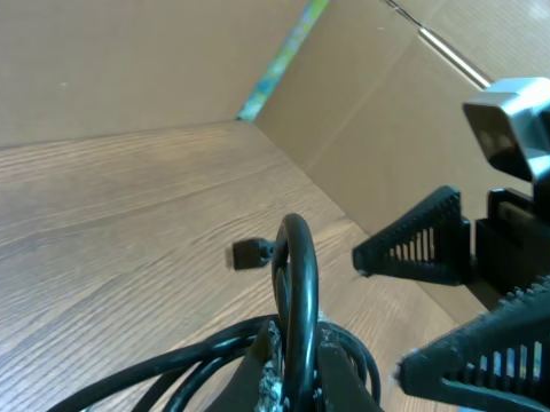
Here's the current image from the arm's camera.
Q1. Ranking pixel 503,210 and pixel 430,329 by distance from the camera, which comes out farther? Answer in a sentence.
A1. I think pixel 430,329.

Q2. Ranking pixel 433,395 and pixel 46,321 by distance from the camera, which comes out farther? Answer in a sentence.
A2. I think pixel 46,321.

Q3. Ranking pixel 282,86 and pixel 495,38 by distance from the camera, which comes out farther? Answer in a sentence.
A3. I think pixel 282,86.

Q4. Determine whether pixel 245,189 is positioned at a distance of less than 50 in from the camera.
A4. Yes

Q5. Could you work out the distance between pixel 503,210 and pixel 430,329? Tell me briefly.
A5. roughly 27.2 in

Q6. how far away is pixel 245,189 from pixel 282,86
Tell me briefly.
A6. Estimated: 13.2 in.

